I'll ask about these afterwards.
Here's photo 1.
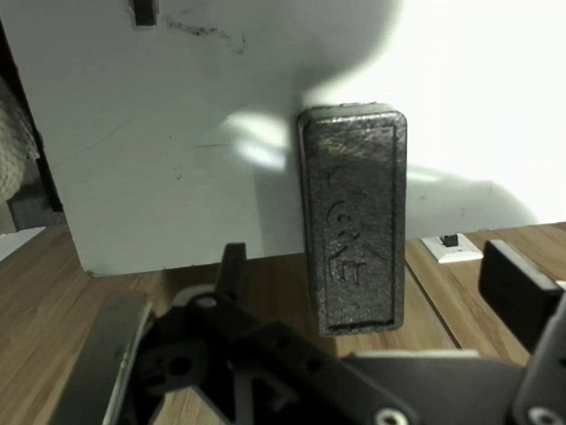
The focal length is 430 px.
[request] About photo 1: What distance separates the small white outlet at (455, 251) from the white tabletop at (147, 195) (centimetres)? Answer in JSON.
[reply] {"answer_cm": 65.4}
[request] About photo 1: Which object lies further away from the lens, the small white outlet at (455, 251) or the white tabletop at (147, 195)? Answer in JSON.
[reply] {"answer": "small white outlet"}
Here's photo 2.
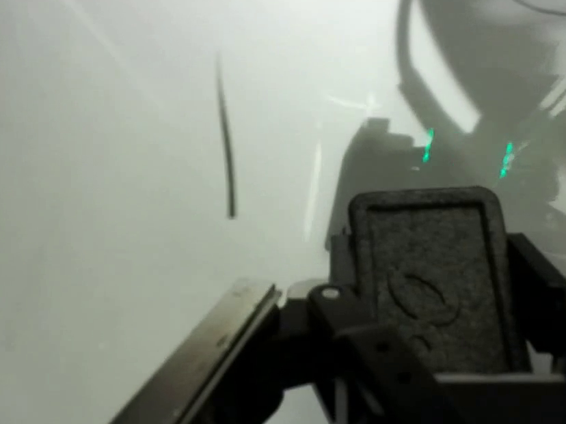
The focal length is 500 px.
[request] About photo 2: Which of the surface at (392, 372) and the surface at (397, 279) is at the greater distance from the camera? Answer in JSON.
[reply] {"answer": "surface at (397, 279)"}
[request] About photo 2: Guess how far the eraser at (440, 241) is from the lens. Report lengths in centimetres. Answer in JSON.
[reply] {"answer_cm": 14.8}
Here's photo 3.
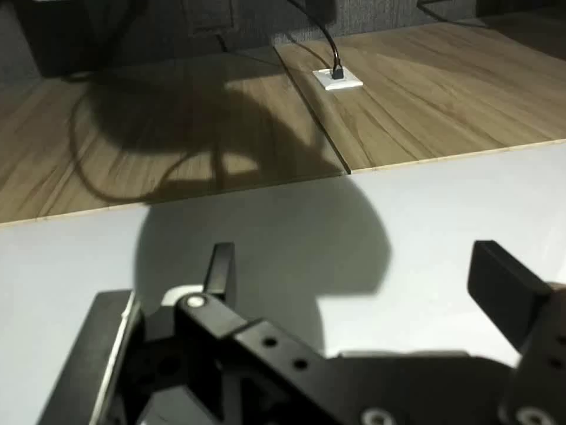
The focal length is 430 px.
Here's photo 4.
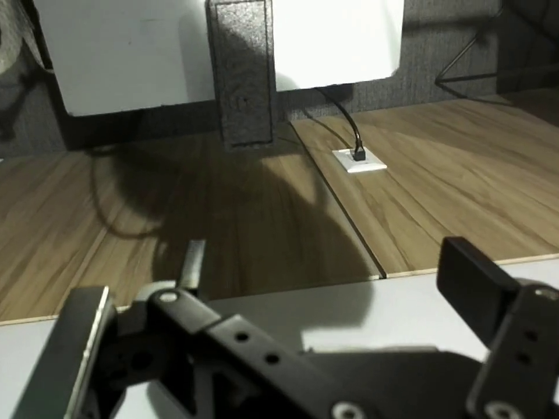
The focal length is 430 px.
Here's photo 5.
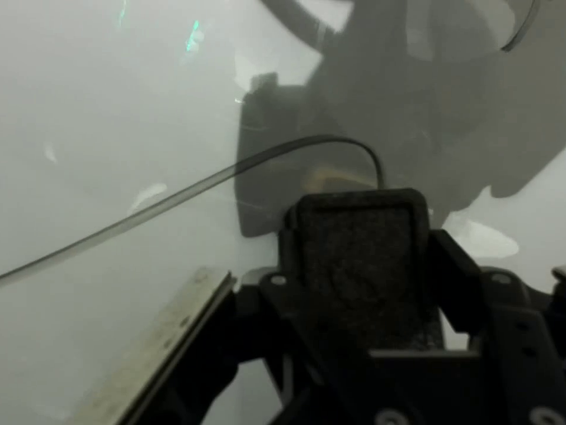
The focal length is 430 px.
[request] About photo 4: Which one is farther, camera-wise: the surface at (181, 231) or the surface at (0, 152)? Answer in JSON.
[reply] {"answer": "surface at (0, 152)"}
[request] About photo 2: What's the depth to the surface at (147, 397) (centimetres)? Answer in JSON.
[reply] {"answer_cm": 9.1}
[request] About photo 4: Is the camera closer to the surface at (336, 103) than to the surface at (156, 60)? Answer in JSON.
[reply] {"answer": false}
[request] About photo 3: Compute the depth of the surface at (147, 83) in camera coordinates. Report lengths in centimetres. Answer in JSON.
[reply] {"answer_cm": 110.2}
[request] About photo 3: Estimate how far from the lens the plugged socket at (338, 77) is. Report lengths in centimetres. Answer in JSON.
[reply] {"answer_cm": 95.6}
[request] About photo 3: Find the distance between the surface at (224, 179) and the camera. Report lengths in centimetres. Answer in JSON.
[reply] {"answer_cm": 63.3}
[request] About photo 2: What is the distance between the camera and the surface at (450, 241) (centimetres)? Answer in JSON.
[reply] {"answer_cm": 14.9}
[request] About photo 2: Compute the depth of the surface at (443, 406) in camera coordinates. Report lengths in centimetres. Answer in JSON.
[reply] {"answer_cm": 7.6}
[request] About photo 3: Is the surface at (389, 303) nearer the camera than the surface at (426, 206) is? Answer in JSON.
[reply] {"answer": true}
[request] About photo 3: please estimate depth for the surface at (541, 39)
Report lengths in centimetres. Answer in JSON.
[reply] {"answer_cm": 106.3}
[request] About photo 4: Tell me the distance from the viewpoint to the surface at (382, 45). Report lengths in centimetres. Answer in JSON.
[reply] {"answer_cm": 37.2}
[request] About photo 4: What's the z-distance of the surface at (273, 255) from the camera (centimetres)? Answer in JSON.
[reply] {"answer_cm": 63.2}
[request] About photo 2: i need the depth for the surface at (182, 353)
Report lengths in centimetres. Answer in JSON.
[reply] {"answer_cm": 10.2}
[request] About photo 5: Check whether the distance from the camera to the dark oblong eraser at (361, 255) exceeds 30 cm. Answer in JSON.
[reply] {"answer": false}
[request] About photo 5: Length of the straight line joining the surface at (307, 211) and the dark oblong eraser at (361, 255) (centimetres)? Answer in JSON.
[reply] {"answer_cm": 2.5}
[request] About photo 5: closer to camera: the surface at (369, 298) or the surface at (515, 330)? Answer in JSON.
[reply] {"answer": "surface at (515, 330)"}
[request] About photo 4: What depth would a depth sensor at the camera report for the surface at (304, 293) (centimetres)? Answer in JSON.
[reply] {"answer_cm": 54.4}
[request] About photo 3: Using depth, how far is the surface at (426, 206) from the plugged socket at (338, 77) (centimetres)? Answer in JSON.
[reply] {"answer_cm": 51.7}
